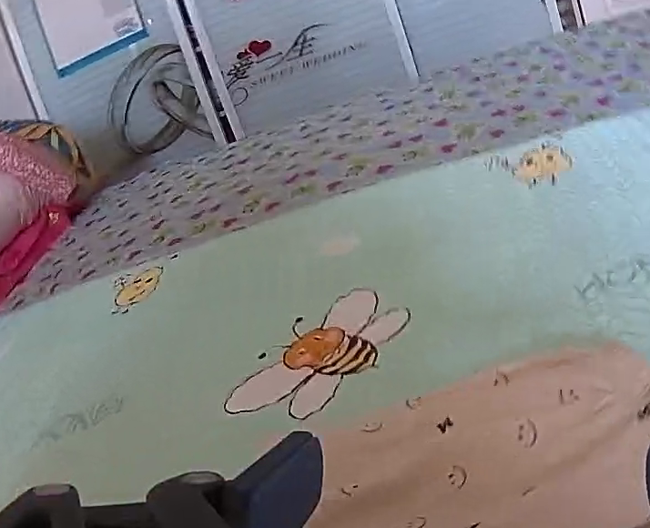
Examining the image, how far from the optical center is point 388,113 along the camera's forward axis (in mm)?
1294

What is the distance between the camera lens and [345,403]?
0.51 meters

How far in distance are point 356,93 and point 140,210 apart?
1200 mm

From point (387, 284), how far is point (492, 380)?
237mm

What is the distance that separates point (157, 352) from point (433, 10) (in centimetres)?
186.2

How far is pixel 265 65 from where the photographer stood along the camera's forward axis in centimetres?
234.3

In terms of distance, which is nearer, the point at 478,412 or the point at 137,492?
the point at 478,412

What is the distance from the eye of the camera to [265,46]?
7.598ft

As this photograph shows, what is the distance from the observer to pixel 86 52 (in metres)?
2.37

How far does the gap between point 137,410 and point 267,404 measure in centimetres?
16.0

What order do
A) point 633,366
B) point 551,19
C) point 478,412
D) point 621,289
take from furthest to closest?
point 551,19 > point 621,289 > point 478,412 > point 633,366

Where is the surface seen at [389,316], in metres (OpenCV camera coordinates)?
(0.056, 0.046, 0.597)

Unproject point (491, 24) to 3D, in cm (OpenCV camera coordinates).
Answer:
(54.8, -84.3, 221.7)

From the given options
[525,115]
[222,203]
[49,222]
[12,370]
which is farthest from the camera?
[49,222]

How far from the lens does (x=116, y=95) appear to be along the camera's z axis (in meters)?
2.44

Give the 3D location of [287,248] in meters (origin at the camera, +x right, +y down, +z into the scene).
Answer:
(-0.047, -0.020, 0.841)

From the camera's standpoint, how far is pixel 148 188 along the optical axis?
1.52 meters

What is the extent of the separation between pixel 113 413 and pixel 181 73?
1953 mm

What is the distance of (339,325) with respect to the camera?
618 millimetres

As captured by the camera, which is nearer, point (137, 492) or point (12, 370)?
point (137, 492)

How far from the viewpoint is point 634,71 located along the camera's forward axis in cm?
99.7

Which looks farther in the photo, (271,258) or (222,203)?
(222,203)

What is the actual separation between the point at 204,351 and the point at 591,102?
65.6 cm
